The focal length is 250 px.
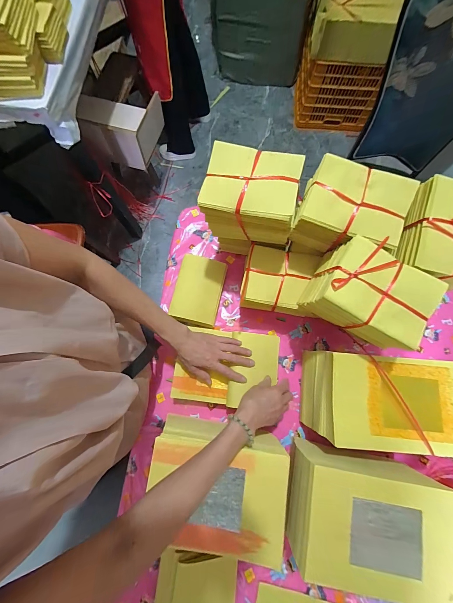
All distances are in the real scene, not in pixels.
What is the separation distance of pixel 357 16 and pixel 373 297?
1.408 meters

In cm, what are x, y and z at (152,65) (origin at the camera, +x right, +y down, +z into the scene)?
(-34.7, -110.9, 113.8)

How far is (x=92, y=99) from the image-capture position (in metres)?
1.062

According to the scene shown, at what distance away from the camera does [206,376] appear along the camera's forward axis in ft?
1.761

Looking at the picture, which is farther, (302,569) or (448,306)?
(448,306)

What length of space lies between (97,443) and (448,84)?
122.0cm

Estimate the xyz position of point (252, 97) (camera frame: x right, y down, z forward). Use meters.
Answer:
(0.168, -1.325, 1.577)

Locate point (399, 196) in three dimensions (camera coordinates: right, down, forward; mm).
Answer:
(276, -169, 395)

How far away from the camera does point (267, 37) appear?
4.528 ft

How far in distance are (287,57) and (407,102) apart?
1.068 metres

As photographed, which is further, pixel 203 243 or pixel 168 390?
pixel 203 243

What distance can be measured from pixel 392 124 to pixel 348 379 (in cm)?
91.0

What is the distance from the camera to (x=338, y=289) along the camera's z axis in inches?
14.99

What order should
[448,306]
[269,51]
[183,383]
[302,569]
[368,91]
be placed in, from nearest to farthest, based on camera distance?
1. [302,569]
2. [183,383]
3. [448,306]
4. [368,91]
5. [269,51]

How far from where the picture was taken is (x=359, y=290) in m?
0.381

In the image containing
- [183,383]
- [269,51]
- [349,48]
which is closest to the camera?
[183,383]

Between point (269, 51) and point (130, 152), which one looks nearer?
point (130, 152)

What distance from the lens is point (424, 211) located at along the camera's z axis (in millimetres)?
433

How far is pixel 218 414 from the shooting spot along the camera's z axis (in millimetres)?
584

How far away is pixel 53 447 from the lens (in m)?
0.222

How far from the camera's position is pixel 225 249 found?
2.164 feet

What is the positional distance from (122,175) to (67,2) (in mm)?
934

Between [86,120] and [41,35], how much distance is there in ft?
1.238
